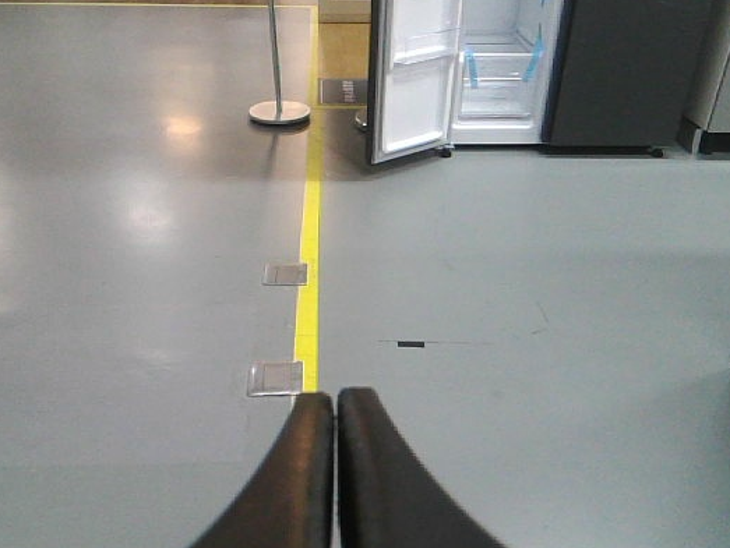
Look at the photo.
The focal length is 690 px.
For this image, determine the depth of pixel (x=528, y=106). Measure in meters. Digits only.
2.672

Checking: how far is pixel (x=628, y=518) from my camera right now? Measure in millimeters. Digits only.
1213

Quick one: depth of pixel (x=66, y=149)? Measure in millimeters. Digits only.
2637

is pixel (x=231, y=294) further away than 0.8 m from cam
Yes.

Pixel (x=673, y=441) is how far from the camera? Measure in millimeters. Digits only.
1372

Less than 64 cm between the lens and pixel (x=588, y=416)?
No.

